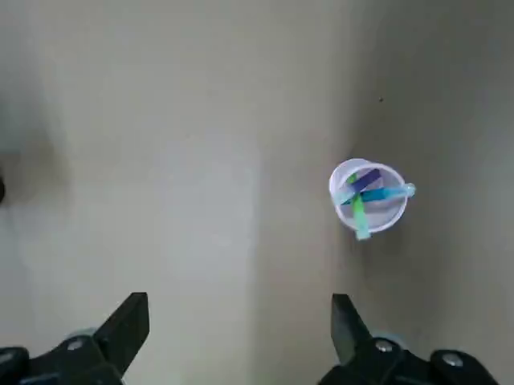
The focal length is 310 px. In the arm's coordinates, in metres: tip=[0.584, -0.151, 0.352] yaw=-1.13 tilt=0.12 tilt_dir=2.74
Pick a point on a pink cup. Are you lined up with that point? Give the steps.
Pink cup: at (385, 215)
Going straight down, the gripper lands at: (277, 183)
Gap right in the picture ≈ 0.151 m
Gap up in the picture ≈ -0.030 m
Picture right, in the arm's axes = (cos(yaw), sin(yaw)) = (cos(-1.13), sin(-1.13)) = (0.427, -0.904)
Picture up, in the arm's axes = (-sin(yaw), cos(yaw)) = (0.904, 0.427)
Move = gap right · picture right + gap up · picture up = 0.151 · (0.427, -0.904) + (-0.030) · (0.904, 0.427) = (0.037, -0.149) m
Target = tip + move = (0.584, -0.151) + (0.037, -0.149) = (0.621, -0.300) m
Length of the move = √(0.037² + (-0.149)²) = 0.154 m
Lined up (within 0.02 m)? 0.154 ≥ 0.02, so no
